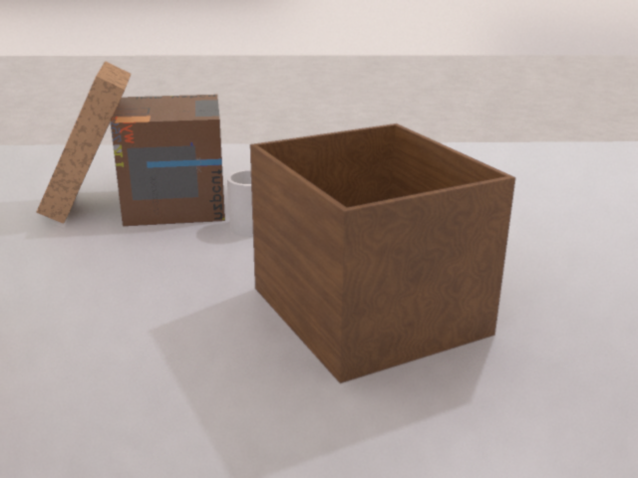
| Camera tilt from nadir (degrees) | 65° |
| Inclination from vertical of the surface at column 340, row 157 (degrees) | 0° |
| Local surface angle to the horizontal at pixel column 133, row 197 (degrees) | 90° |
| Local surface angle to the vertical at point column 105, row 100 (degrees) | 0° |
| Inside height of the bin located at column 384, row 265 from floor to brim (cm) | 9.1 centimetres |
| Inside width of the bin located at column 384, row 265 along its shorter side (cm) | 9.4 centimetres |
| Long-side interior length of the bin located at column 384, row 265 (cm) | 10.5 centimetres |
